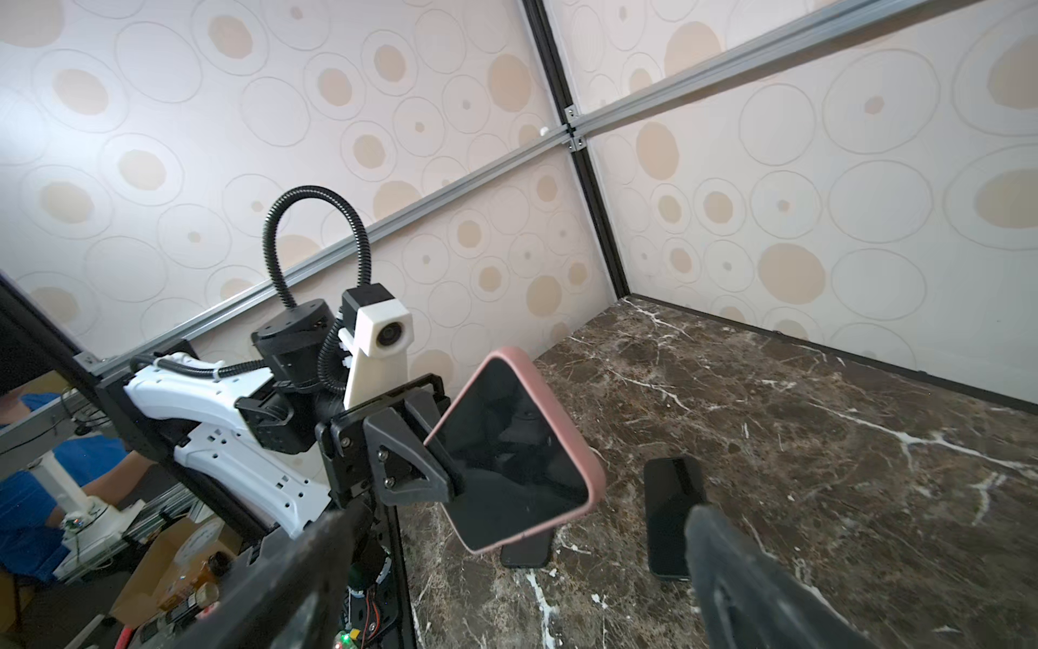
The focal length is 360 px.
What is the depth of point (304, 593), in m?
0.08
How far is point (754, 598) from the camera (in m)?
0.07
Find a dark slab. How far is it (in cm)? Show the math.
Location: (673, 517)
Opposite edges: (674, 457), (679, 579)
Span in the image = sqrt((679 - 674)^2 + (579 - 457)^2) = 122 px
Physical span ≈ 14.8 cm
Depth = focal length * physical span / span in the image = 360 * 14.8 / 122 = 43.7 cm
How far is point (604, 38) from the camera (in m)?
0.69
